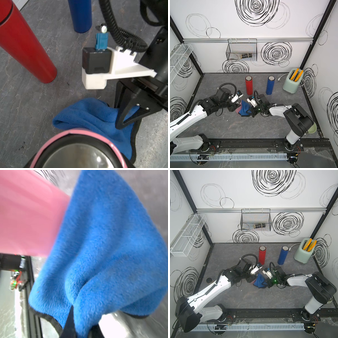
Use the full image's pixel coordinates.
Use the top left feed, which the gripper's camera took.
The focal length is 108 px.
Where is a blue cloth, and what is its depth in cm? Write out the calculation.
Location: (91, 114)
Endpoints: (65, 108), (130, 136)
Apparent size = sqrt((130 - 65)**2 + (136 - 108)**2) = 71 px
Physical size ~ 13.3 cm
Depth = focal length * physical size / apparent size = 108 * 13.3 / 71 = 20.2 cm
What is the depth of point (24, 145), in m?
0.300
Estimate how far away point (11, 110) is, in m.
0.334
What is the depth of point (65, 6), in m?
0.410
